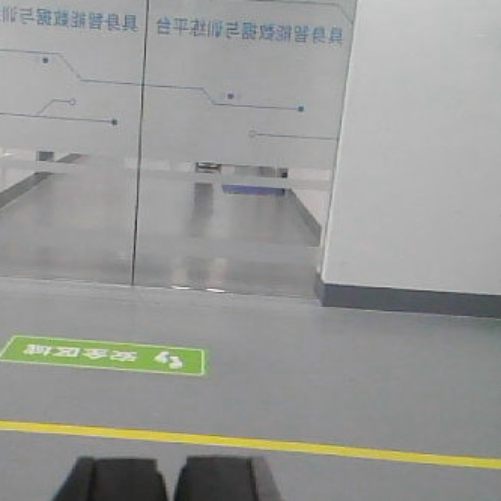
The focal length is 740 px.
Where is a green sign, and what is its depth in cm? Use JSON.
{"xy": [26, 349], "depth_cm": 278.3}
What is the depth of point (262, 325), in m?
3.197
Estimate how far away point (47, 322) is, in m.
3.081
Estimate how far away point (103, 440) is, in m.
2.133
